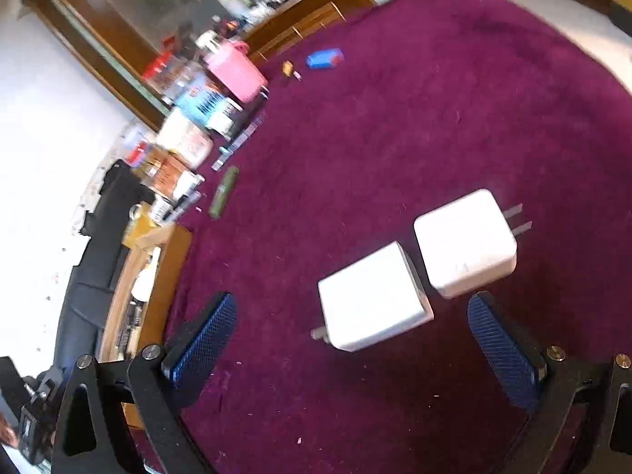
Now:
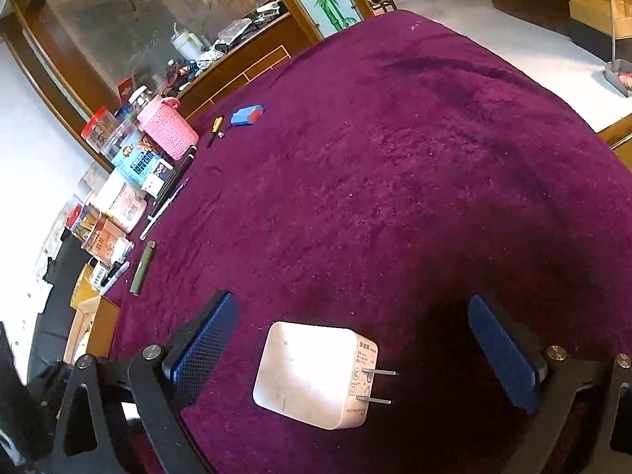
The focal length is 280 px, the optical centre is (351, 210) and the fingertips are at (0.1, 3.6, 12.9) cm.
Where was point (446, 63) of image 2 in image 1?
[518, 29]
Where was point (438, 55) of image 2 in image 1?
[510, 21]
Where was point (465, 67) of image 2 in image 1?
[534, 36]
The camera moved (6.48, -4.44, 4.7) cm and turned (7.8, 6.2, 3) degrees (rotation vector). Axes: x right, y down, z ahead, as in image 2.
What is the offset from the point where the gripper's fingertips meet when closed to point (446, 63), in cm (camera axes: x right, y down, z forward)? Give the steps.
Same point in image 1: (518, 29)
Lens distortion: too large to triangulate
Estimated depth ≈ 23.1 cm
Right of the camera ≈ 9.1 cm
Down from the camera ≈ -14.2 cm
Offset = (right, down, depth) - fingertips = (9.1, -14.2, 23.1) - (0.1, 3.6, 12.9) = (9.0, -17.8, 10.2) cm
Between the fingers? no
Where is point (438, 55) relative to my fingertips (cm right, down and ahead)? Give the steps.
Same point in image 1: (510, 21)
Lens distortion: too large to triangulate
Estimated depth ≈ 24.6 cm
Right of the camera ≈ 9.0 cm
Down from the camera ≈ -16.1 cm
Offset = (right, down, depth) - fingertips = (9.0, -16.1, 24.6) - (0.1, 3.6, 12.9) = (8.9, -19.7, 11.7) cm
Between the fingers? no
